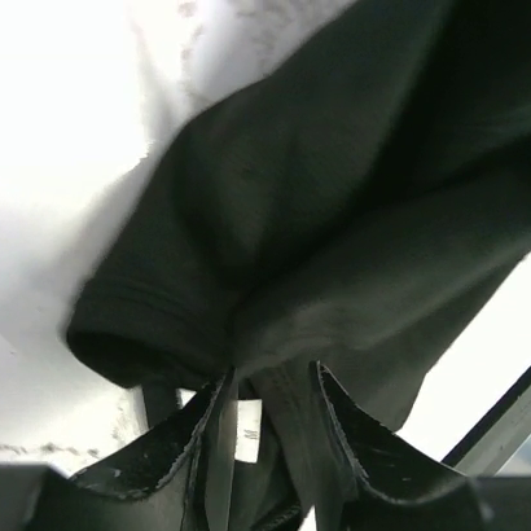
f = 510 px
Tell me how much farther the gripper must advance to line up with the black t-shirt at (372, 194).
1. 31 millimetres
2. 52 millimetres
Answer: 1.
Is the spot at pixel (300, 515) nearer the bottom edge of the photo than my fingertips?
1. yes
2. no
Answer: 1.
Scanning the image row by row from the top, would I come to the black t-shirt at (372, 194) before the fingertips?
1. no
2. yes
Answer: 2.
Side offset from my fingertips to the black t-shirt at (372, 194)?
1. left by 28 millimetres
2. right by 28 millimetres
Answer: 2.
